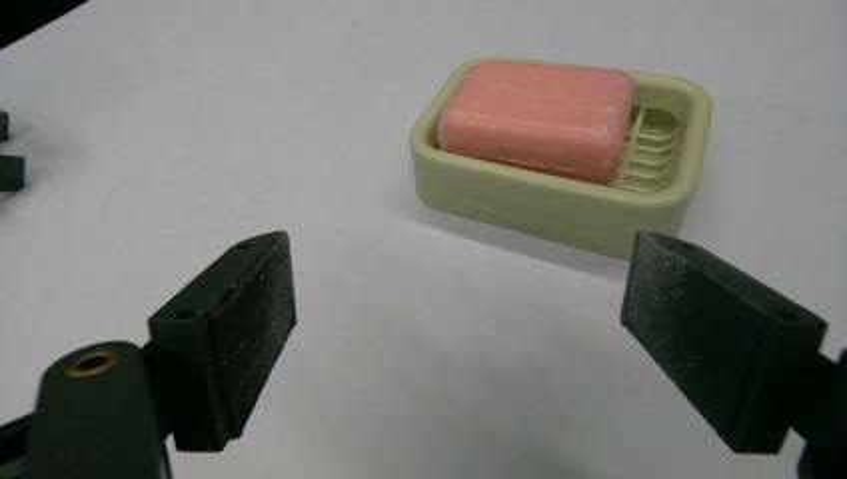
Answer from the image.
The estimated depth of the soap dish at pixel column 586, row 214 from the camera is 17.2 cm.
End to end, the pink soap bar at pixel column 534, row 116 spans about 7.3 cm.
The distance separating the pink soap bar at pixel column 534, row 116 and the soap dish at pixel column 586, row 214 is roughly 4.5 cm.
The estimated depth of the pink soap bar at pixel column 534, row 116 from the camera is 17.7 cm.
